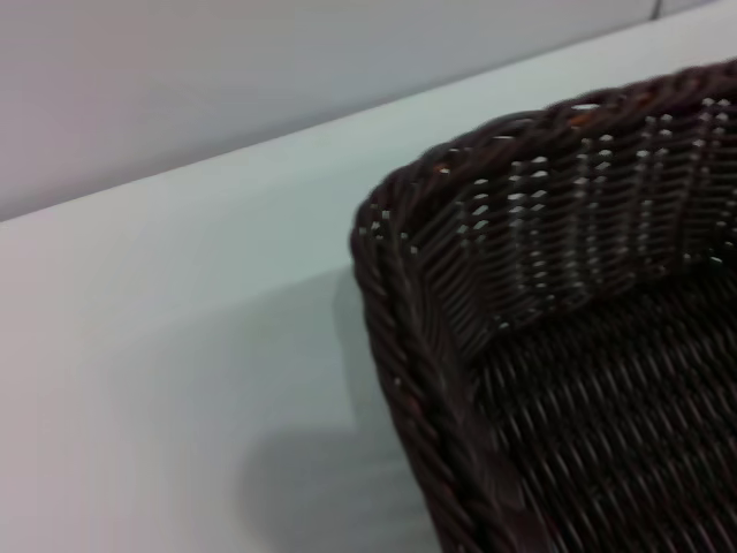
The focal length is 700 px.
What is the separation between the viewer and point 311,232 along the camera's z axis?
1.423 feet

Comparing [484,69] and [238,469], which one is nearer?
[238,469]

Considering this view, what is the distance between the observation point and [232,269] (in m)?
0.42

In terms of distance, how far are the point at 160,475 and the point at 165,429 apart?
24 mm

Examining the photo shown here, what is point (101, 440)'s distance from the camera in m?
0.37

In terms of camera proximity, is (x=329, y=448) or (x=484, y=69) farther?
(x=484, y=69)

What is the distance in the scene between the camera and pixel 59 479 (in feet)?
1.18

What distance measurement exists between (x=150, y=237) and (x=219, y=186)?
0.06 metres

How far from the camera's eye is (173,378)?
0.39 m

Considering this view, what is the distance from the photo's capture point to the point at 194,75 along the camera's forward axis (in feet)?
1.37

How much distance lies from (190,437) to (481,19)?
31.7cm

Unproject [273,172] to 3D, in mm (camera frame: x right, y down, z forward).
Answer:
(-58, -71, 463)

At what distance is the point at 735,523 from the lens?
33.1cm

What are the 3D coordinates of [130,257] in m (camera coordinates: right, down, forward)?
(-0.143, -0.014, 0.438)

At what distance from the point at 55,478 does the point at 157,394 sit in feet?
0.21

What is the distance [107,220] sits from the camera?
1.496 feet

